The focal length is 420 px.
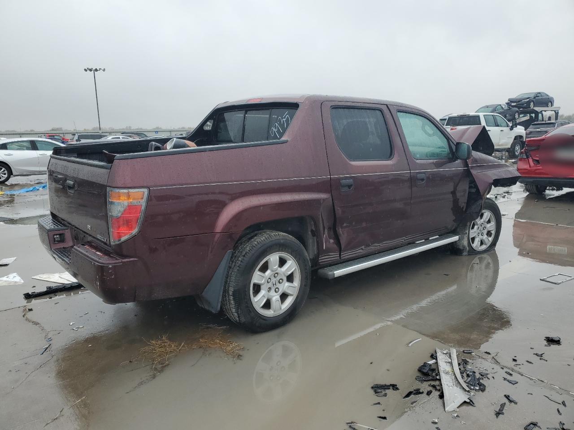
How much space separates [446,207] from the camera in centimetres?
470

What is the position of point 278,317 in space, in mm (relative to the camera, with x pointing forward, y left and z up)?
(3332, 65, -806)

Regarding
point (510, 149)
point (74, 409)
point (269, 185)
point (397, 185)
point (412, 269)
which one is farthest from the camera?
point (510, 149)

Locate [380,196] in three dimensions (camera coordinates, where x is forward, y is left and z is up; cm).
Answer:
(392, -86, 17)

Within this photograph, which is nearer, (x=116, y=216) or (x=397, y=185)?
(x=116, y=216)

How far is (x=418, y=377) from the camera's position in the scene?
2.73 m

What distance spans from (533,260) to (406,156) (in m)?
2.35

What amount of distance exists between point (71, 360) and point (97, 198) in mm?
1189

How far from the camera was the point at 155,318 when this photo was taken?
366 cm

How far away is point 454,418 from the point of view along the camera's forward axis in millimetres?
2346

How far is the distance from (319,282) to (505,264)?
233 cm

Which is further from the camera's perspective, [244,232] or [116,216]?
[244,232]

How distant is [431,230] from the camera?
4641 millimetres

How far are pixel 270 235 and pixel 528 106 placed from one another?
2423 cm

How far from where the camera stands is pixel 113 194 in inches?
105

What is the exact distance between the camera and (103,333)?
3400 mm

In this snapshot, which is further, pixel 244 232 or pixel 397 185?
pixel 397 185

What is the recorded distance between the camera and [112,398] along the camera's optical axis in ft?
8.39

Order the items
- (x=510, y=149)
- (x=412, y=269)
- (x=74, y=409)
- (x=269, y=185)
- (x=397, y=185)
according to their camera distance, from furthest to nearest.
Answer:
(x=510, y=149), (x=412, y=269), (x=397, y=185), (x=269, y=185), (x=74, y=409)

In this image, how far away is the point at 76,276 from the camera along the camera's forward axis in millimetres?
3096

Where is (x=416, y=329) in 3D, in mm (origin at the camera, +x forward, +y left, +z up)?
(3395, -1037, -918)

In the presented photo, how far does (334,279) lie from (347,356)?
164 centimetres

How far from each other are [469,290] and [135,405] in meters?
3.24
